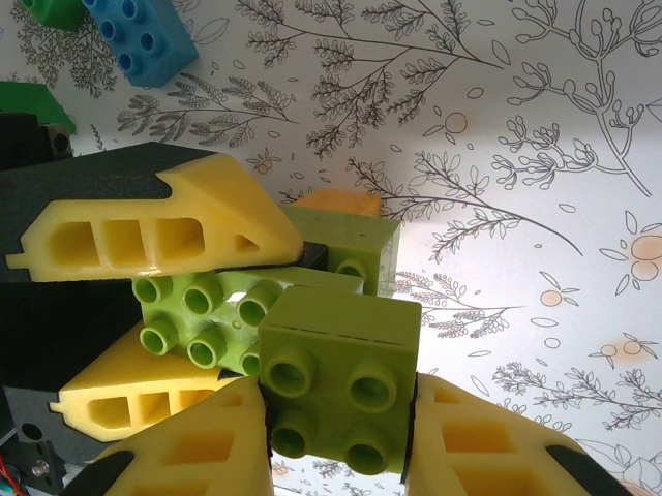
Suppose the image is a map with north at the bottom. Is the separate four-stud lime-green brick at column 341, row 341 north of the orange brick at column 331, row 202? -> Yes.
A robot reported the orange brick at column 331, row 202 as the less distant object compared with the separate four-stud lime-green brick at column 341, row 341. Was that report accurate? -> No.
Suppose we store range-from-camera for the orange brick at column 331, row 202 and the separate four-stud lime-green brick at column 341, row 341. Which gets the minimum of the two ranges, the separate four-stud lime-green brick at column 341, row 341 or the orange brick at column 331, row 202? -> The separate four-stud lime-green brick.
